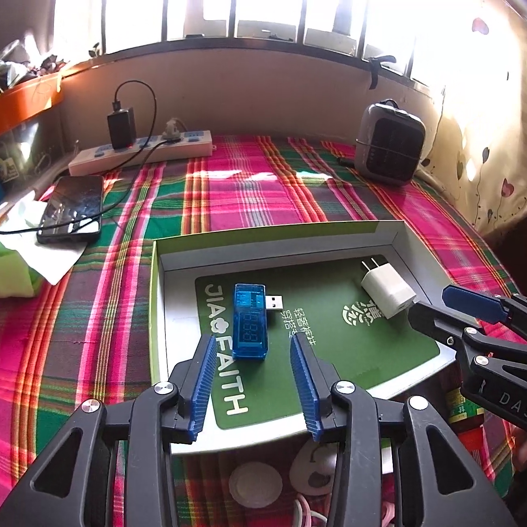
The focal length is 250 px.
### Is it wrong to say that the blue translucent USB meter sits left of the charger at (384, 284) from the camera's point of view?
no

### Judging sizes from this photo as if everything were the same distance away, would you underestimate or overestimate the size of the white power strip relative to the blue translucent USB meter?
underestimate

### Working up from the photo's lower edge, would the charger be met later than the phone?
no

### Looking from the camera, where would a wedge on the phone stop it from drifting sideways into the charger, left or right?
right

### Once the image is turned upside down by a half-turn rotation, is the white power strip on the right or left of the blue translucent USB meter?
right

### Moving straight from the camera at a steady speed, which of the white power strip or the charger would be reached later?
the white power strip

